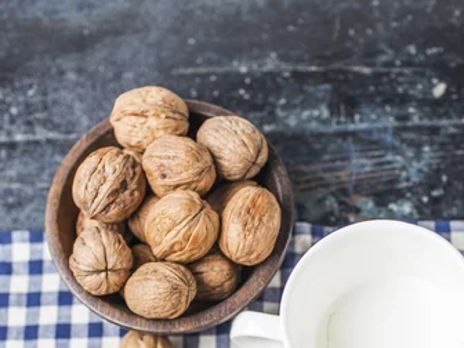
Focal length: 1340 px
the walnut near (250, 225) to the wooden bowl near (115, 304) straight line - 3.2 inches
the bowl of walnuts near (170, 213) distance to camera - 26.1 inches
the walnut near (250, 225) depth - 26.2 inches
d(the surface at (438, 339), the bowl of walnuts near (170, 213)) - 5.8 inches
